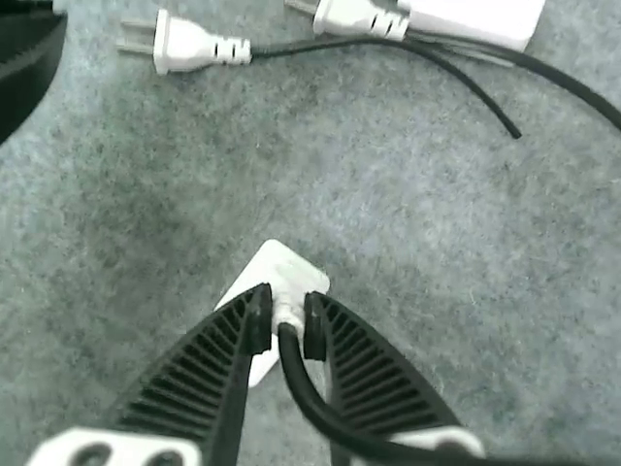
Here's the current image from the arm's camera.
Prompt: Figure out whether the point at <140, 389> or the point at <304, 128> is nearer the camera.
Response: point at <140, 389>

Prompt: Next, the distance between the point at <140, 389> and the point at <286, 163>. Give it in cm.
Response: 11.7

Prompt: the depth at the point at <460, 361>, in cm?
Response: 17.5

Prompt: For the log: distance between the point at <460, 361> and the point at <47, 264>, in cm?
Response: 16.7

